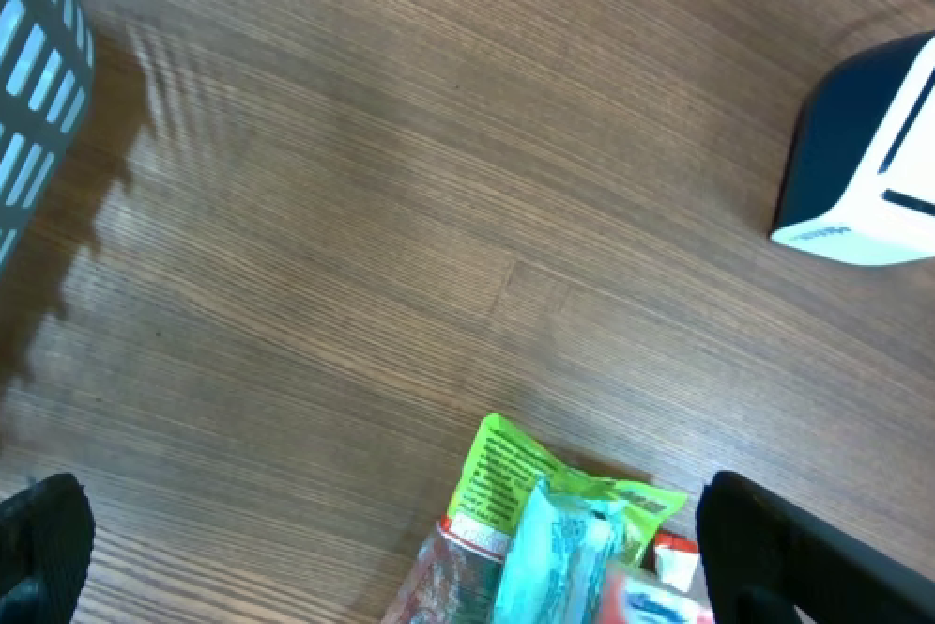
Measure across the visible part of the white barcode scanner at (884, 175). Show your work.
Real size ≈ 12.5 cm
Edges: (884, 46), (884, 264)
Size in pixels = 264 − 46 = 218 px
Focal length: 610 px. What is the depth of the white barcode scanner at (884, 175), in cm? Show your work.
Depth = focal length × real size ÷ size in pixels = 610 × 12.5 ÷ 218 = 35.0 cm
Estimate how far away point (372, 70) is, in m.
0.335
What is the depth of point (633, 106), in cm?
36.7
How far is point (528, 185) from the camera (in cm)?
35.6
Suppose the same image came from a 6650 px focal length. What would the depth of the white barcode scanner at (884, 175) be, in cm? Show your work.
Depth = focal length × real size ÷ size in pixels = 6650 × 12.5 ÷ 218 = 381.3 cm
